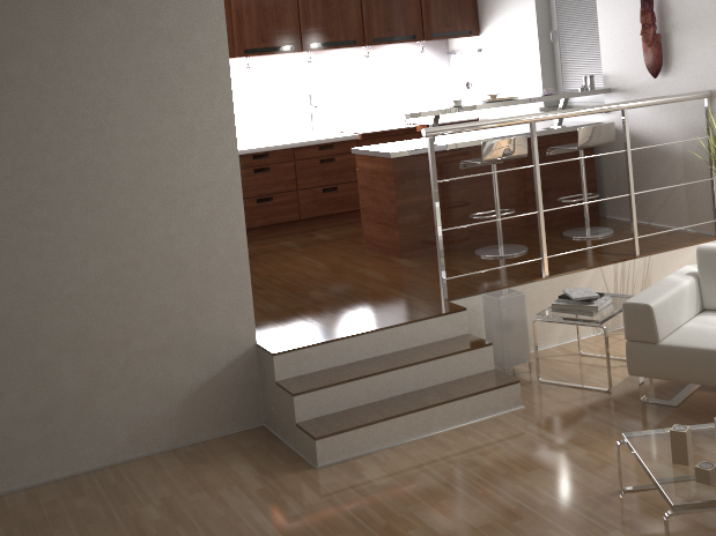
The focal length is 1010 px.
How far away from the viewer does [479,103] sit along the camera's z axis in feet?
24.8

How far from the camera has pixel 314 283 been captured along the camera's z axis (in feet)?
23.1

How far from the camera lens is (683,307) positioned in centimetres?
551

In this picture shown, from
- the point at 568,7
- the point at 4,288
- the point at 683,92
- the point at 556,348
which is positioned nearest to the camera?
the point at 4,288

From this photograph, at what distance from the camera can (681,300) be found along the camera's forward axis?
551cm

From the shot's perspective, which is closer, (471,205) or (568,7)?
(471,205)

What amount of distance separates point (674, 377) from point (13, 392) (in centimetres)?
330

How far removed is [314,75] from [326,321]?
404 centimetres

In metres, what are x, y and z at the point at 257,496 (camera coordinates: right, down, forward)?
(-0.46, 1.03, 4.97)

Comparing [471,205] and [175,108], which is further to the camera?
[471,205]

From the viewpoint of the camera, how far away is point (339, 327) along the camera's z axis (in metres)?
5.91

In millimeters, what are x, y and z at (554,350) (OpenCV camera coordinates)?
(1247, 513, 6570)

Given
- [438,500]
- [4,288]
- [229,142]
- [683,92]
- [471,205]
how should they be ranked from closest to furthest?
[438,500] < [4,288] < [229,142] < [683,92] < [471,205]

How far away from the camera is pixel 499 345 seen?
613 centimetres

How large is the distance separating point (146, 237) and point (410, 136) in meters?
4.36

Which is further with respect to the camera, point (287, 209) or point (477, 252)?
point (287, 209)

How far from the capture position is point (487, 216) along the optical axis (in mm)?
7342

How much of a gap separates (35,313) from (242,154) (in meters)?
3.65

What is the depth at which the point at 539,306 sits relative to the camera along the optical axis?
657 cm

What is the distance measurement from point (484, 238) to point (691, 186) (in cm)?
159

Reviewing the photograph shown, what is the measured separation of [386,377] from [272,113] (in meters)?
4.40

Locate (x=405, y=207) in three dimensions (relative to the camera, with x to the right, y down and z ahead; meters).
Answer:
(0.35, -0.45, 7.49)

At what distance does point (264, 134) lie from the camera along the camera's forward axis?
922cm
